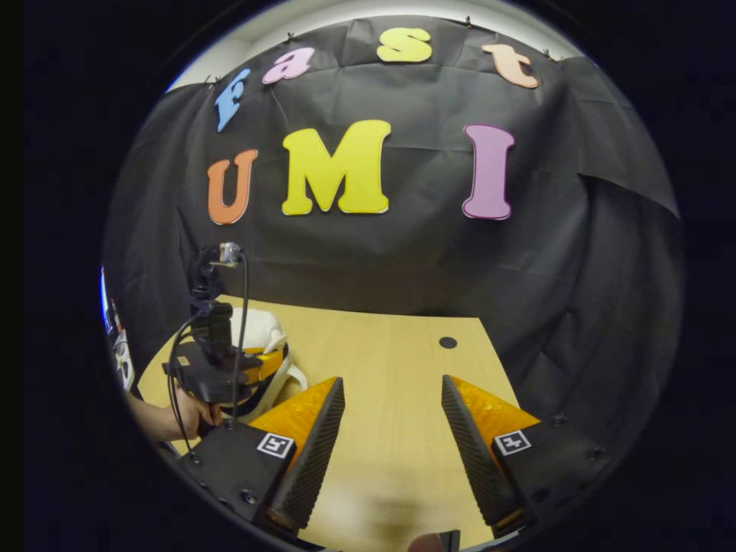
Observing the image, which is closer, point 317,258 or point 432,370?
point 432,370

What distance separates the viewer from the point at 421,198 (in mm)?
716

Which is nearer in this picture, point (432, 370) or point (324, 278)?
point (432, 370)

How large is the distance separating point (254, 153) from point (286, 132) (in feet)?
0.466

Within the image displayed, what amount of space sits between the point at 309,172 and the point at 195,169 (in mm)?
549

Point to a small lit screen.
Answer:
(106, 307)

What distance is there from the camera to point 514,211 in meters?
0.680

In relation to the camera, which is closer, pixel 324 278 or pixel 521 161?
pixel 521 161

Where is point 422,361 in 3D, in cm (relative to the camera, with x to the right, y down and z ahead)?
(14.9, 26.4, 64.3)

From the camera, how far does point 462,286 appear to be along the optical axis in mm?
799

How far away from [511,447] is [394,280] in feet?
2.548

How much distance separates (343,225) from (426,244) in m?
0.273

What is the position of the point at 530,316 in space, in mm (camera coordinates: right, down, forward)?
(608, 158, 796)

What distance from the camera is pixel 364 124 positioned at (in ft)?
2.148

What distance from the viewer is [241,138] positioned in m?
0.713

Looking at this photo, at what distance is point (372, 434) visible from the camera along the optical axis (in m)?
0.418

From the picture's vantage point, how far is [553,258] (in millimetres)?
700

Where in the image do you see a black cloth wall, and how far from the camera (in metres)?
[399, 253], 0.793 metres

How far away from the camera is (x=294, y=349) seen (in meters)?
0.702
